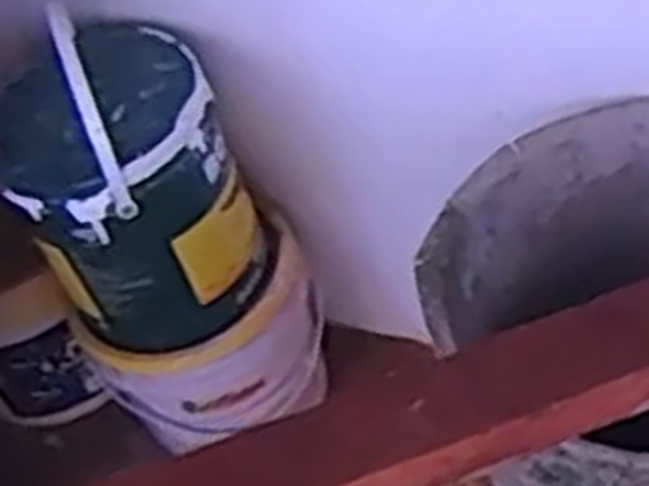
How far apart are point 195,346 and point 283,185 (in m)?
0.23

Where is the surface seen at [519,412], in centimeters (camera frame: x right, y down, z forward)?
(9.4, 8.2, 65.2)

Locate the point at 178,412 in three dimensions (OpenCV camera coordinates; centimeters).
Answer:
(-12.1, 14.4, 119.6)

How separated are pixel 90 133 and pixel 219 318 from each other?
21.6 centimetres

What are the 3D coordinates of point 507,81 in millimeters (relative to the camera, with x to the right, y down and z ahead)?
(175, -156, 1289)

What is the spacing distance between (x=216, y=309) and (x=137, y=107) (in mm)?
187

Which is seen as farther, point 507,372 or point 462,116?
point 462,116

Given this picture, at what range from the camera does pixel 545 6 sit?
4.053 ft

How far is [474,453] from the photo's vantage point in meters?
0.66

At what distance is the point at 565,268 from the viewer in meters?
1.00

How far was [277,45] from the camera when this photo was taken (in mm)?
1224

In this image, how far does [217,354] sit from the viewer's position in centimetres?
115.5

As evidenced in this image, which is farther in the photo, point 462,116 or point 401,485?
point 462,116

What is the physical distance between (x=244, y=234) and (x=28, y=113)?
20.5cm

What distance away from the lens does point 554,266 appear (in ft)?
3.27

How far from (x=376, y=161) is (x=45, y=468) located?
44.0 cm

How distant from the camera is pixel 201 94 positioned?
105.1cm

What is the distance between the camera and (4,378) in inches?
50.66

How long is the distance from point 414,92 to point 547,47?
0.438ft

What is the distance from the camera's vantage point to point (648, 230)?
3.268 ft
